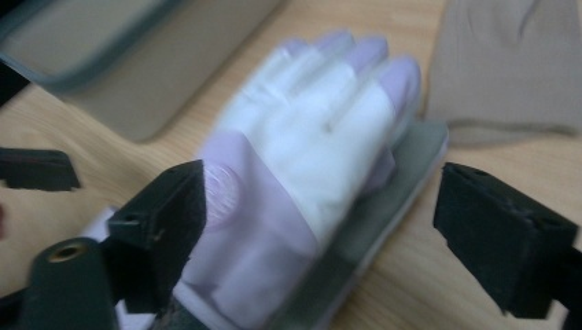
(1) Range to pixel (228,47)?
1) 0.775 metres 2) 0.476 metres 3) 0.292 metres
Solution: 3
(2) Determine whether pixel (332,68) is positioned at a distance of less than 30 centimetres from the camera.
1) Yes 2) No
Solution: 1
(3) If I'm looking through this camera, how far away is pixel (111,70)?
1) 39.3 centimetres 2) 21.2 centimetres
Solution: 2
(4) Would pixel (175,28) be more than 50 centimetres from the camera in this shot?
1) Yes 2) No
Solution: 2
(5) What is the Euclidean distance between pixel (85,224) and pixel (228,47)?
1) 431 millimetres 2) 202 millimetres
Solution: 2
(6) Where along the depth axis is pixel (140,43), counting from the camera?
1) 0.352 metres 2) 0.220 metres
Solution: 2
